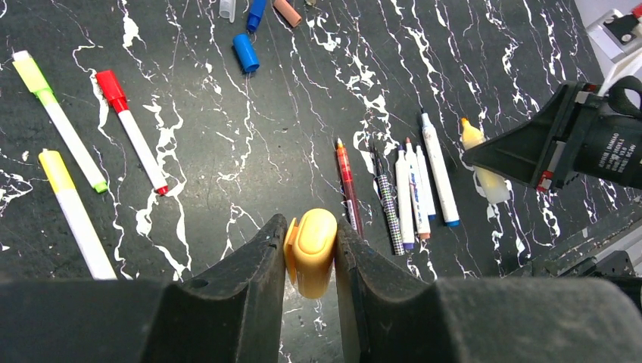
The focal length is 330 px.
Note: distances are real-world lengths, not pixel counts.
line length pixel (213, 21) to pixel (603, 158) - 36.5cm
line length pixel (422, 184) to pixel (428, 57) - 16.8cm
line length pixel (522, 236) to pixel (270, 89) - 36.4cm
